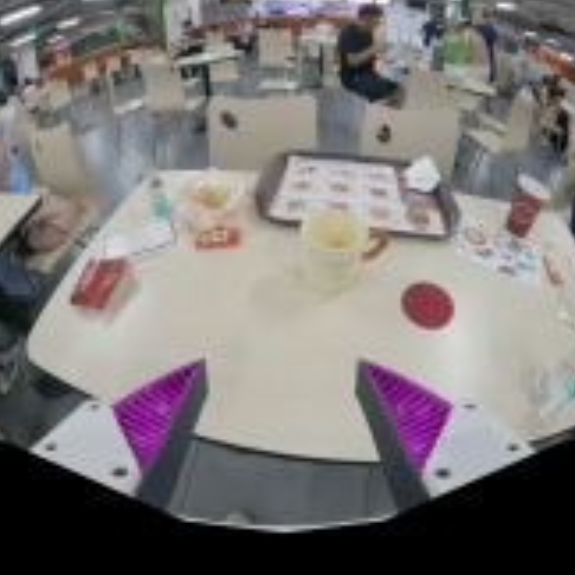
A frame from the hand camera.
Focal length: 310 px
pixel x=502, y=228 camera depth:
0.56 m.
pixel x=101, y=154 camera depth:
2.55 m.
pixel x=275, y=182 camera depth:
0.64 m.
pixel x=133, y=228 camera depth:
0.57 m.
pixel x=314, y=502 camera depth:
0.89 m.
